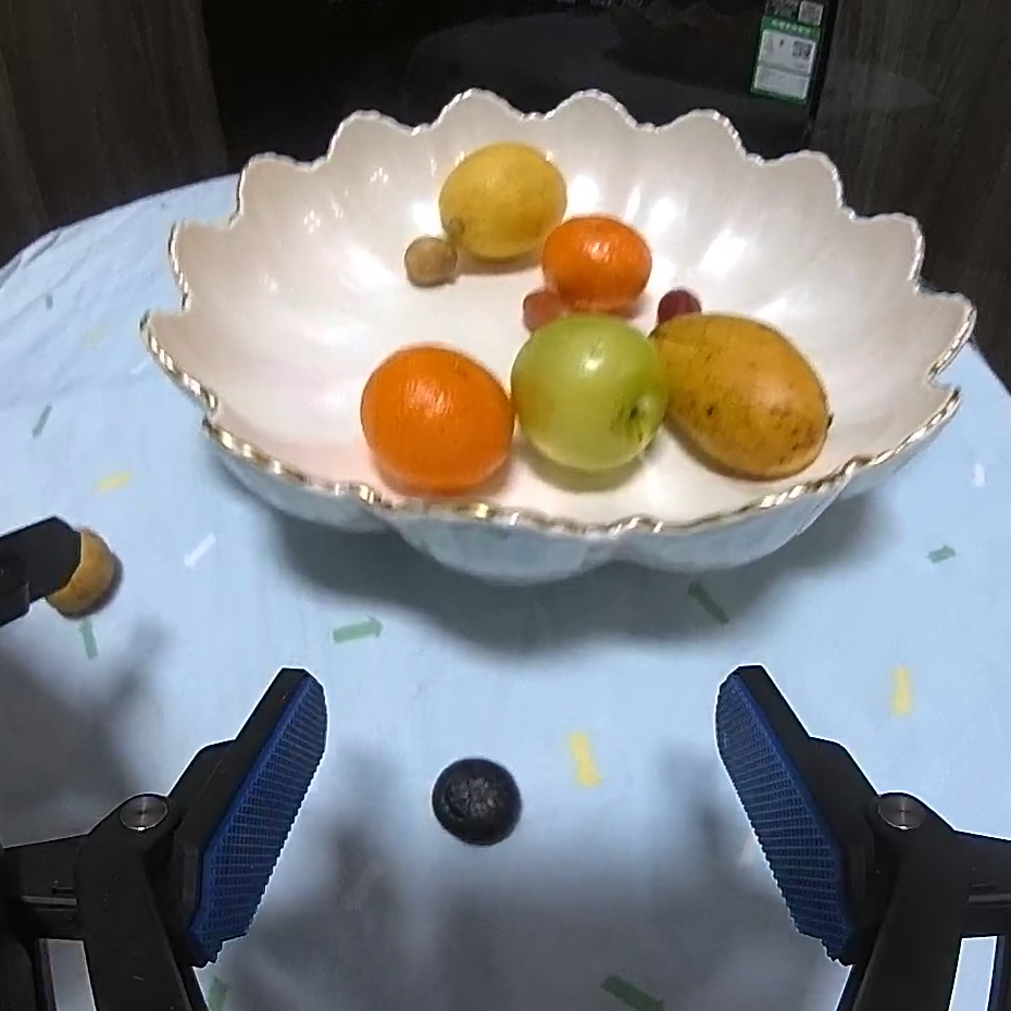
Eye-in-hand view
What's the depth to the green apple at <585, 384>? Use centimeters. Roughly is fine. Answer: 19
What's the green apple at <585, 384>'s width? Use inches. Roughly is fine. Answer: 2
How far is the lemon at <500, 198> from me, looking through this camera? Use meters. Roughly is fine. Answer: 0.26
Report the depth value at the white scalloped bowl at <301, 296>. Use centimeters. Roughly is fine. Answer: 25
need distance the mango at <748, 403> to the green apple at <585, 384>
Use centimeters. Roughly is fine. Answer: 5
